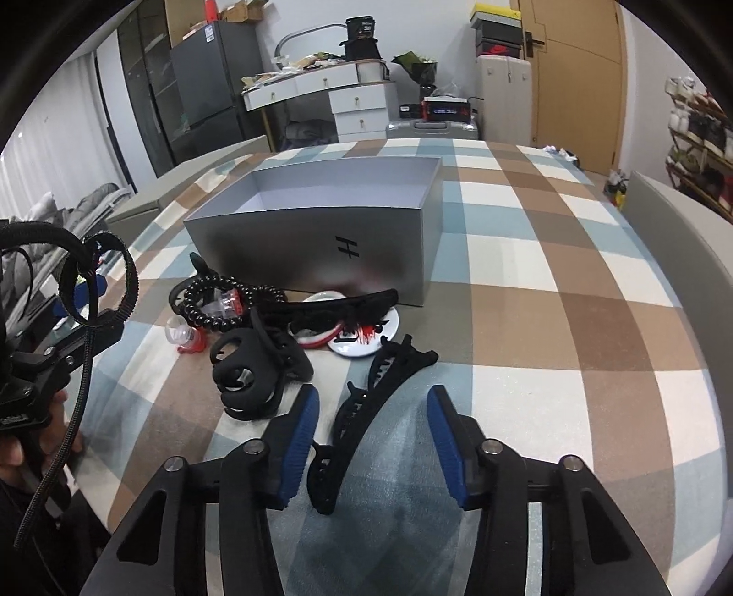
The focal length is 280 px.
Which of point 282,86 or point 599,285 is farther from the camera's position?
point 282,86

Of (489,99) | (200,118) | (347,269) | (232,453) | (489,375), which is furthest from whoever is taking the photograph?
(200,118)

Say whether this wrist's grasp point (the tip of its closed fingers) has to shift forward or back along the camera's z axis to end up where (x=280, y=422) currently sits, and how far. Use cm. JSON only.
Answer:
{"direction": "back", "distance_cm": 4.1}

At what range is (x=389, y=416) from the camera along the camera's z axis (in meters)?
0.126

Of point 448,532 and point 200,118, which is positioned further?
point 200,118

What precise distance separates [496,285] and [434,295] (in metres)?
0.044

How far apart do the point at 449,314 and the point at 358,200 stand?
12.9 centimetres

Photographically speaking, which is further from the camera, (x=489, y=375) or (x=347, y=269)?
(x=347, y=269)

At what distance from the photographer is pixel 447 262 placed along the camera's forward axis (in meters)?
0.197

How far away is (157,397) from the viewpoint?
14.5cm

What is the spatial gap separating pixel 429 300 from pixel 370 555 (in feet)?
0.469

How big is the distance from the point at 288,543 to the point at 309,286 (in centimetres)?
14.8

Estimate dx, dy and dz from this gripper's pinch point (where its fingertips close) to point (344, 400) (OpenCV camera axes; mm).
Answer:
(-16, 4, 6)

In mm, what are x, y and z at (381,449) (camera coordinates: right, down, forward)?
(3, 58, 116)

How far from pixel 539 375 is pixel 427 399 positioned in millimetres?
64

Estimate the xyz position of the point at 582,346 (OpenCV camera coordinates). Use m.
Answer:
(0.123, 0.016, 0.133)

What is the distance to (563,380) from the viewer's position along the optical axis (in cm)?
12.2

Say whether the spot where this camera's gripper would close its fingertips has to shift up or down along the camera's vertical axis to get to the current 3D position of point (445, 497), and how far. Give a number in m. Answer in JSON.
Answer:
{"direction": "down", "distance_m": 0.037}

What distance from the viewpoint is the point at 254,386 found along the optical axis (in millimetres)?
116

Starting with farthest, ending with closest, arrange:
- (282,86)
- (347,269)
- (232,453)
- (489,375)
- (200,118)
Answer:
1. (200,118)
2. (282,86)
3. (347,269)
4. (489,375)
5. (232,453)

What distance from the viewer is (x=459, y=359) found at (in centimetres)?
14.2

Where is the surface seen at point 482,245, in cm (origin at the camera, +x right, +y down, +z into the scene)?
(8.6, -5.9, 20.8)

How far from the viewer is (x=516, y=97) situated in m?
1.009

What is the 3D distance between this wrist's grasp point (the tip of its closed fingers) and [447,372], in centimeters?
3.8

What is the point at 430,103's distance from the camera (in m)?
1.070

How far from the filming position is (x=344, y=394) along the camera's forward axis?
0.449 ft

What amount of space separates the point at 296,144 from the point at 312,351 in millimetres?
2069
